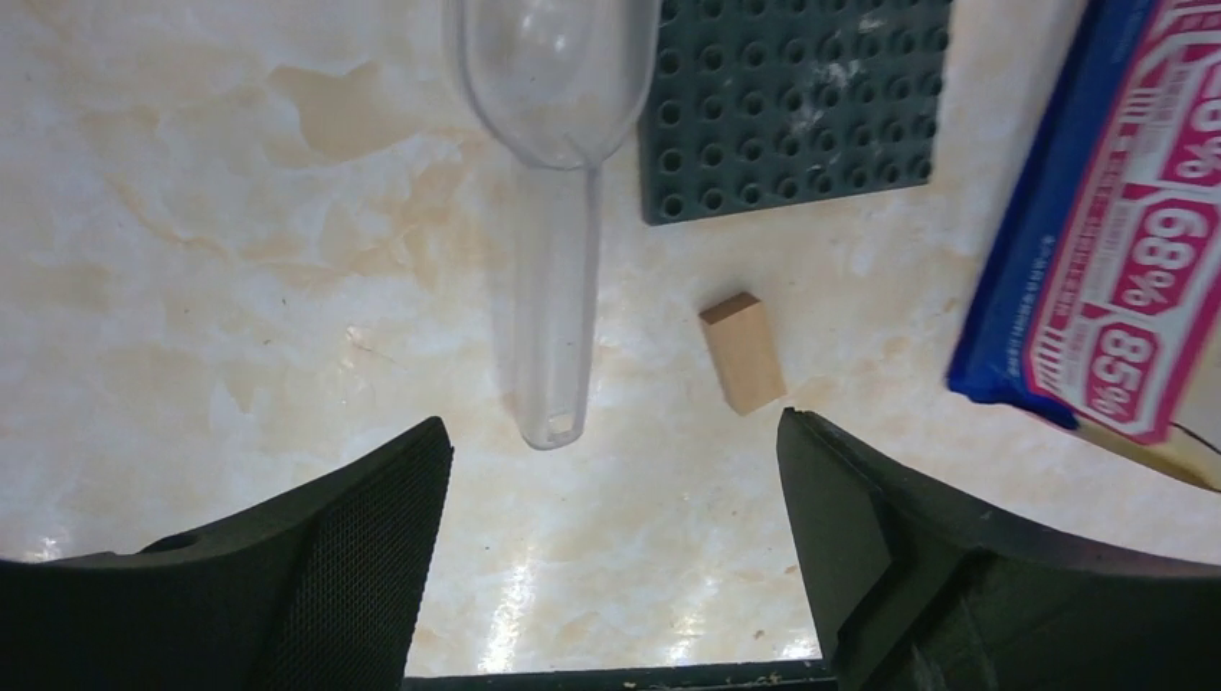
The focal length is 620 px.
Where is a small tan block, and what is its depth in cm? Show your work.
Position in the image: (735, 327)
Edge pixels: (714, 362), (773, 345)
Apparent span = √((773 − 714)² + (362 − 345)²) = 61 px
Real span ≈ 2.7 cm
Depth = focal length × real span ÷ apparent span = 620 × 2.7 ÷ 61 = 27.4 cm
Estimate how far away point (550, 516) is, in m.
0.281
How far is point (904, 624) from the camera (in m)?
0.084
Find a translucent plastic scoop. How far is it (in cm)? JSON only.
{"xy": [553, 56], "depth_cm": 20.6}
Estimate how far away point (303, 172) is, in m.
0.196
